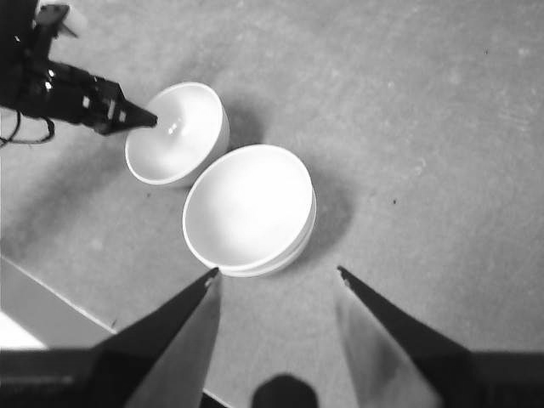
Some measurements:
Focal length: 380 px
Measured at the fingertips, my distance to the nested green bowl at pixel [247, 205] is 290 mm.
